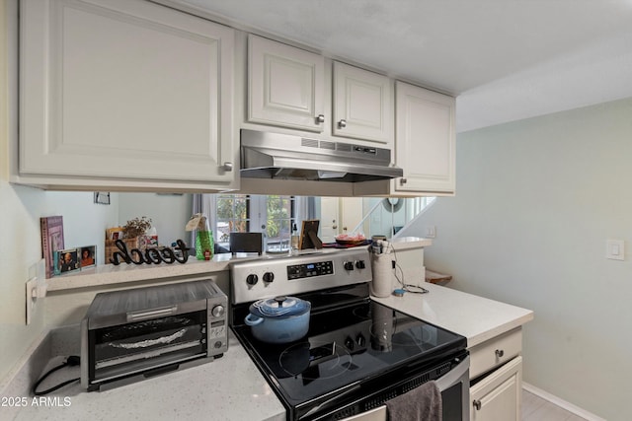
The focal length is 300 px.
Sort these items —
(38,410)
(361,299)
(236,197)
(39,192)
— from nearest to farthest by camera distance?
(38,410), (39,192), (361,299), (236,197)

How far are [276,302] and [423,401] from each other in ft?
2.02

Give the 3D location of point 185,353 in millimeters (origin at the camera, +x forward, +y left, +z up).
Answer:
(977, 428, -468)

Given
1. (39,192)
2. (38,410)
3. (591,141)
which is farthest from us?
(591,141)

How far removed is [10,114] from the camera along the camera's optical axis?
801 mm

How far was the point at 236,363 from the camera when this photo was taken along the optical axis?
1002 millimetres

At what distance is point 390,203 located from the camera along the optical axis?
449cm

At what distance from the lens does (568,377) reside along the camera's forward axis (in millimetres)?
2111

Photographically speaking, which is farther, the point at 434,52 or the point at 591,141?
the point at 591,141

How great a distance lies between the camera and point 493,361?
52.5 inches

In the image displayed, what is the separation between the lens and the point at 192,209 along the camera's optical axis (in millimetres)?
4637

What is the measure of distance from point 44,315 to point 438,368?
1417mm

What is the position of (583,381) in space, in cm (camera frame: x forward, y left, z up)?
(204, -183, -117)

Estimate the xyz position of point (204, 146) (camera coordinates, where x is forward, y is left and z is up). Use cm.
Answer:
(107, 40, 23)

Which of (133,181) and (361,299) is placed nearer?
(133,181)

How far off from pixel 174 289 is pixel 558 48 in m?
1.87

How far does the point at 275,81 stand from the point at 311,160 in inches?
13.7

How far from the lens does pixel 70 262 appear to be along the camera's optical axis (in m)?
1.11

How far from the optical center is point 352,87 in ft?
4.64

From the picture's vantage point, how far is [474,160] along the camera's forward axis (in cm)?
267

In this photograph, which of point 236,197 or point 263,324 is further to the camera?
point 236,197

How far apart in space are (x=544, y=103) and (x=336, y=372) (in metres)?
2.16

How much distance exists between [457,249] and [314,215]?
2901 millimetres
